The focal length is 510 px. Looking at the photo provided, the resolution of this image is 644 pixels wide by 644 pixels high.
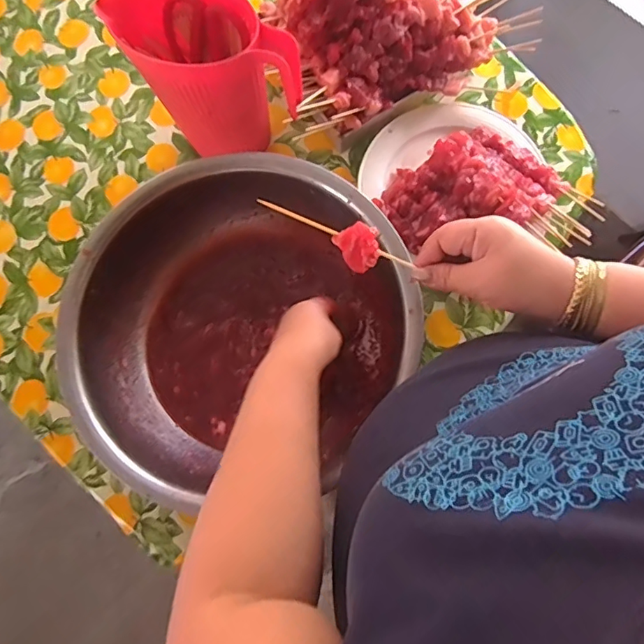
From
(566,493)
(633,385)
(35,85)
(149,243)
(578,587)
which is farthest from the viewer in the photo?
(35,85)

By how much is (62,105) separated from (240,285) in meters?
0.38

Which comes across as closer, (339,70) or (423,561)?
(423,561)

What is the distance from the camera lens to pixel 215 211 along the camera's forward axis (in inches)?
25.74

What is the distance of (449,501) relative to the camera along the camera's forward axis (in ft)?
0.75

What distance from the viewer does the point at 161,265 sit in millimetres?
652

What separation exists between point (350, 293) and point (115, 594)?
1224mm

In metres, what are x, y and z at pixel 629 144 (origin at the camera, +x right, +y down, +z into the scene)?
(0.714, -0.415, 1.137)

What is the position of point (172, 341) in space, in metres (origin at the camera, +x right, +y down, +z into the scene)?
(-0.183, 0.020, 0.643)

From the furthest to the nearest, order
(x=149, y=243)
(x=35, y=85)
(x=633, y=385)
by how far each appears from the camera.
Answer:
(x=35, y=85)
(x=149, y=243)
(x=633, y=385)

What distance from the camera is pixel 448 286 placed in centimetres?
42.8

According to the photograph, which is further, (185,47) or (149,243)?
(149,243)

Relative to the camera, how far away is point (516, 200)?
1.927 ft

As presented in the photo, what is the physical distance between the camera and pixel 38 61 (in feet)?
2.39

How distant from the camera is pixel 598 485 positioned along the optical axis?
0.21 metres

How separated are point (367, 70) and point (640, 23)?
678mm

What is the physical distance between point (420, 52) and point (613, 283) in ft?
1.33

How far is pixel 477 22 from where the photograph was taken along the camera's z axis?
623mm

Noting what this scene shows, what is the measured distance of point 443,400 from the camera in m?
0.36

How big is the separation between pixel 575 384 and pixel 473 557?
0.328 ft

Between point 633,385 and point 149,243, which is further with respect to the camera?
point 149,243

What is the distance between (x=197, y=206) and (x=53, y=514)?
1115 mm

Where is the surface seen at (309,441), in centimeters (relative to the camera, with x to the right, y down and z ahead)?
(-1.1, 9.9, 45.4)
